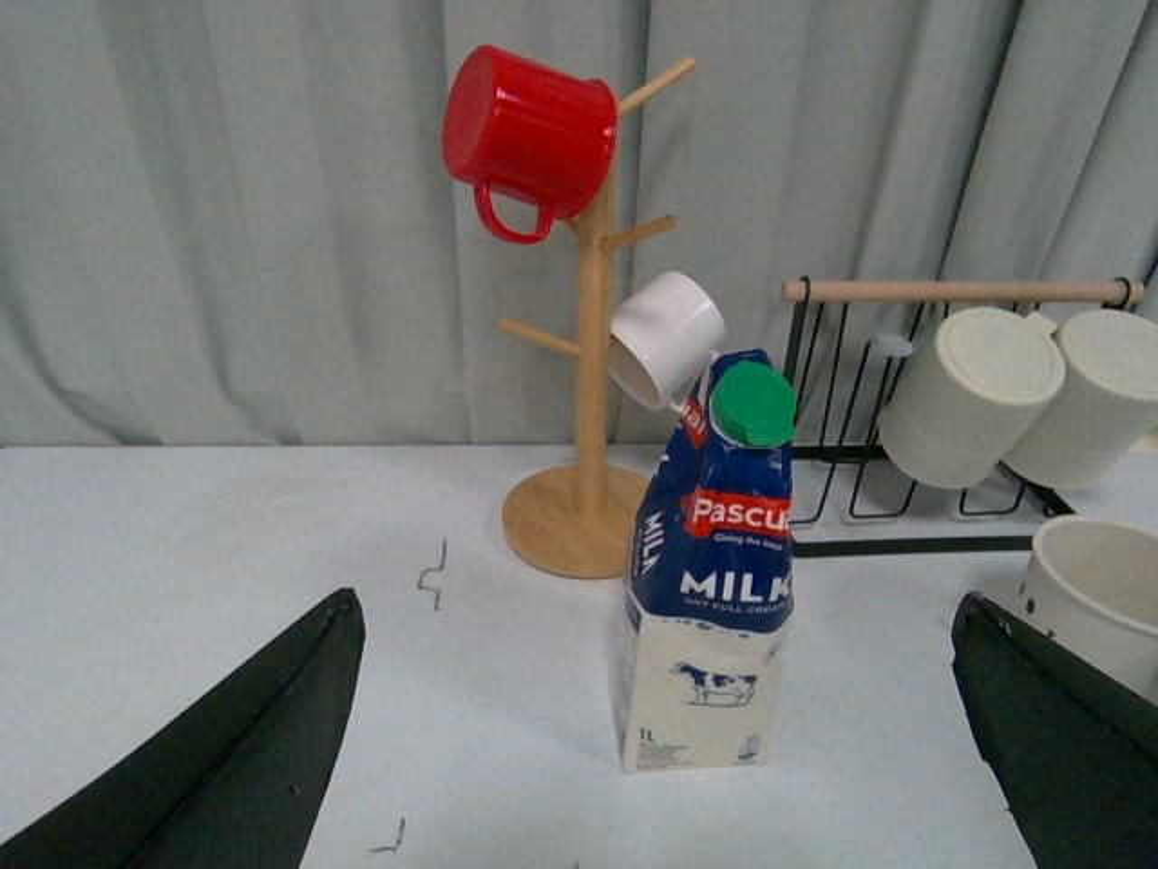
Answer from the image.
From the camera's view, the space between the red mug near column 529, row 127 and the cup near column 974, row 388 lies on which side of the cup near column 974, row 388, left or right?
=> left
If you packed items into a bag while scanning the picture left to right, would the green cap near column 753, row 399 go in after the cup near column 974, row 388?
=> no
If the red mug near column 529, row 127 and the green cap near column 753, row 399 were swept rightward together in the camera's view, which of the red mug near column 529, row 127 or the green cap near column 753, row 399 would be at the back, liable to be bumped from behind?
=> the red mug
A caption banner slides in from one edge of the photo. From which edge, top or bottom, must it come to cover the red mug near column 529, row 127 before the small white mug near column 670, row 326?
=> top
